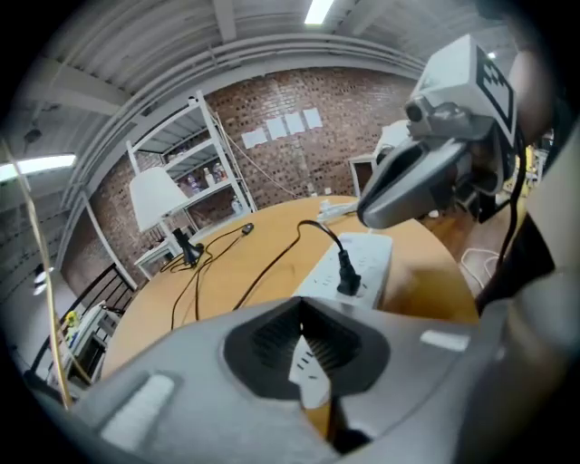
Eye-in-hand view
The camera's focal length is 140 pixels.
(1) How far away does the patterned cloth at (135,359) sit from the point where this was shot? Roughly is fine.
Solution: Not visible.
